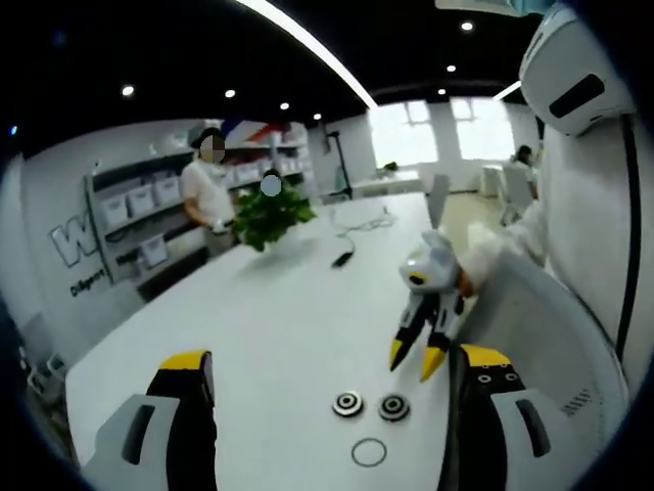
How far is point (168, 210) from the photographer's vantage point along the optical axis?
6.933 ft

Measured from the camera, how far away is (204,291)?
0.77 meters

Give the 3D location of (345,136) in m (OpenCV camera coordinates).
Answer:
(0.348, -2.893, 4.955)

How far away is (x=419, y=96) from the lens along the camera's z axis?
12.882 ft

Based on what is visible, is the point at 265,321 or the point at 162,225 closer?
the point at 265,321

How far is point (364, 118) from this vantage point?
4.63 meters

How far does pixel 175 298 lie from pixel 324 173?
198.44 inches

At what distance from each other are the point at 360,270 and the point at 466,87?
5.48 m

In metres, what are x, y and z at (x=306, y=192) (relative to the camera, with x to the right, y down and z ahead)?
(-0.539, -1.207, 4.372)

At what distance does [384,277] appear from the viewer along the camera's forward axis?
591mm

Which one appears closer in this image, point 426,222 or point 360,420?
point 360,420

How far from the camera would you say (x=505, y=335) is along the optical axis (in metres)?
0.20

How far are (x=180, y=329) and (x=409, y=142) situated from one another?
5379 millimetres

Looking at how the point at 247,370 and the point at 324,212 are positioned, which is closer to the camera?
the point at 247,370

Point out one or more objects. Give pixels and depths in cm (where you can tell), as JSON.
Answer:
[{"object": "potted plant", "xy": [271, 215], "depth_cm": 79.4}, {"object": "standing person", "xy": [209, 195], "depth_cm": 137.5}, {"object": "cable", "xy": [353, 247]}, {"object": "loose black rubber ring", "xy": [368, 450]}]

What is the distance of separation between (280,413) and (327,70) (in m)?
4.41

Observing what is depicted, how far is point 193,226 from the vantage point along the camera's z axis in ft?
8.16

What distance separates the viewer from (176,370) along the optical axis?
6.7 centimetres
